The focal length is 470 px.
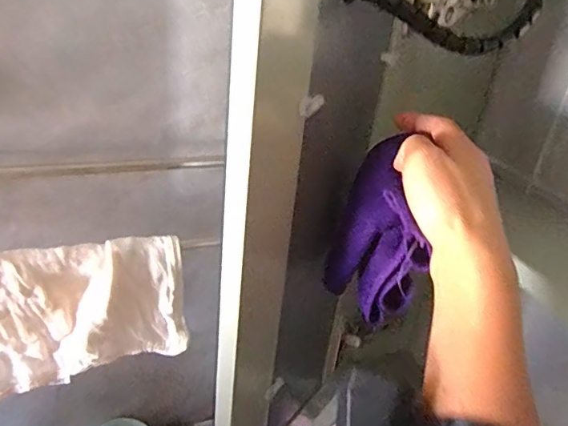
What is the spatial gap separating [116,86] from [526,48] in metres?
0.364

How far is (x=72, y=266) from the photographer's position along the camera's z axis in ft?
1.156

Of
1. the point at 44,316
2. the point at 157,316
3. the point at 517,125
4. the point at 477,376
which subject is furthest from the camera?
the point at 517,125

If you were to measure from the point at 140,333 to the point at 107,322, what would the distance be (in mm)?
39

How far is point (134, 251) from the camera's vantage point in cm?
36.2

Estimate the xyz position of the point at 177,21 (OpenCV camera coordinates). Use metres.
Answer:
(-0.089, -0.159, 0.391)

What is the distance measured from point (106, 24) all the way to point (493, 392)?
0.370 metres

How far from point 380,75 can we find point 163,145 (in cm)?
20.0

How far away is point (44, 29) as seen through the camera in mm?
368

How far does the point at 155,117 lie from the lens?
0.423 m

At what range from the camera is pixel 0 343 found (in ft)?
1.174

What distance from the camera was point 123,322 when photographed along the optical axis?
384 millimetres

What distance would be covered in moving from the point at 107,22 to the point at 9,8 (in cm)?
7.2

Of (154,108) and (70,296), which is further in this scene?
(154,108)

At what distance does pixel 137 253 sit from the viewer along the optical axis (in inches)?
14.33

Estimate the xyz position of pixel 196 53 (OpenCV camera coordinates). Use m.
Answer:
(-0.076, -0.138, 0.407)

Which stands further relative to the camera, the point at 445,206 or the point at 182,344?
the point at 182,344

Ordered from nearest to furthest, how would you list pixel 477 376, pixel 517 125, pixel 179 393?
pixel 477 376 → pixel 517 125 → pixel 179 393

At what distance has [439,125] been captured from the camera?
0.332 metres

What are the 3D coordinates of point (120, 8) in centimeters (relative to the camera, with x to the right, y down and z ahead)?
(-13.2, -16.4, 37.6)

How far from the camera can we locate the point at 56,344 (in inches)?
15.11

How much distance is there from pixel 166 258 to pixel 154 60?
170mm

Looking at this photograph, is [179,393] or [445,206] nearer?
[445,206]
